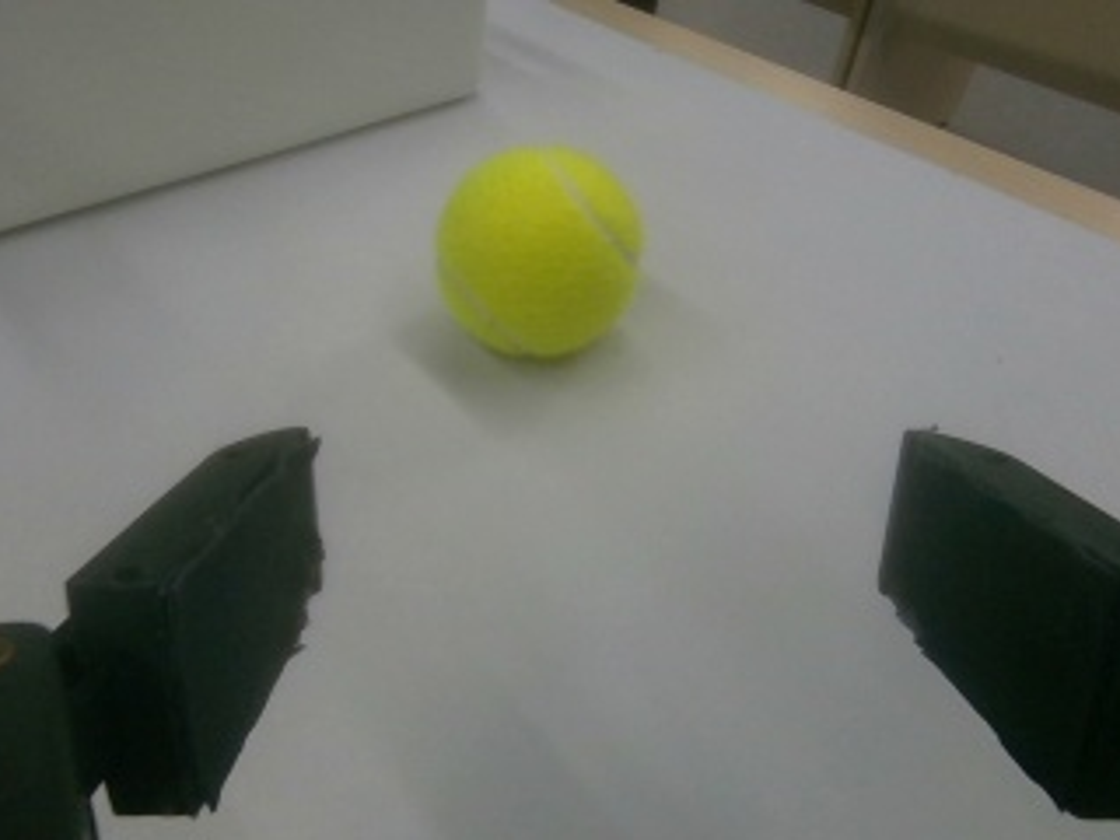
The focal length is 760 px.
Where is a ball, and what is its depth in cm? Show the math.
Location: (540, 250)
Opposite edges: (539, 148), (539, 358)
Size in pixels = 358 - 148 = 210 px
Real size ~ 6.3 cm
Depth = focal length * real size / size in pixels = 760 * 6.3 / 210 = 22.8 cm
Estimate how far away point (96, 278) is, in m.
0.28
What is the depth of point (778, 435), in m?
0.24
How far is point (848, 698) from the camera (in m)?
0.18
